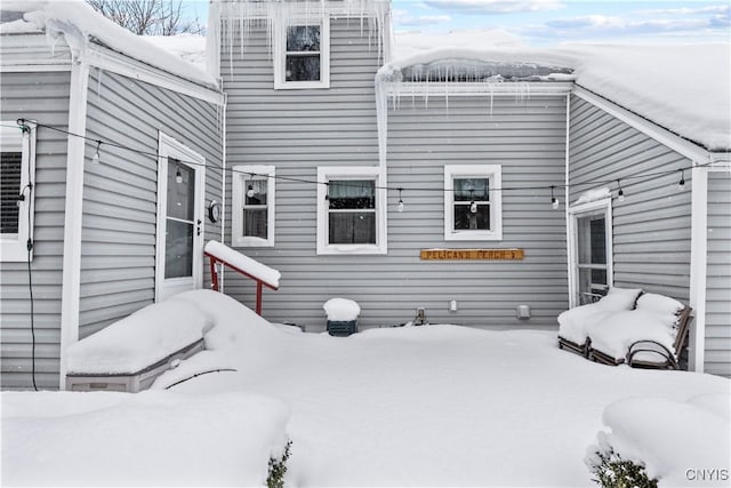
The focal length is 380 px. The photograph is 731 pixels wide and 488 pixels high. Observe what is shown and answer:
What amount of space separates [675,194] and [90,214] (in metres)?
6.70

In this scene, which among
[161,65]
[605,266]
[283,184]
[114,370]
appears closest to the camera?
[114,370]

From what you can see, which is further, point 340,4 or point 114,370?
point 340,4

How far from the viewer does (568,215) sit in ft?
23.1

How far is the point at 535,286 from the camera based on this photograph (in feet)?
23.0

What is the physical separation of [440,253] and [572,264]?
244 centimetres

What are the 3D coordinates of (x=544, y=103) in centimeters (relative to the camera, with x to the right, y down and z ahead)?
(343, -269, 722)

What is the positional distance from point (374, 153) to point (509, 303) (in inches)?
149

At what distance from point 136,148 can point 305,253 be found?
327 cm

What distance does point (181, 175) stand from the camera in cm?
555

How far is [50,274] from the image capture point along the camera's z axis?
3695 mm

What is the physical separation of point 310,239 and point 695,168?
18.4 ft

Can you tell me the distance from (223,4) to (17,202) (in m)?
5.46

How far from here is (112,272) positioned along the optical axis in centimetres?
413

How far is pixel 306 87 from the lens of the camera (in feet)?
23.6

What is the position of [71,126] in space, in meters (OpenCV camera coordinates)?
(-2.91, -1.16, 3.72)

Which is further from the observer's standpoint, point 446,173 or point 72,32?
point 446,173

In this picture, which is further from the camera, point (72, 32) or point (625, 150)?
point (625, 150)

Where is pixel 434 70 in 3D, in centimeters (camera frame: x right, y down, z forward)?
(128, -322, 698)

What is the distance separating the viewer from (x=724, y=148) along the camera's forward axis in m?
4.07

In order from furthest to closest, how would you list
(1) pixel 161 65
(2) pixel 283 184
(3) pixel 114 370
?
(2) pixel 283 184, (1) pixel 161 65, (3) pixel 114 370

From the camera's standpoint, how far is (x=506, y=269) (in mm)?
7051

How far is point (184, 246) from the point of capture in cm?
593
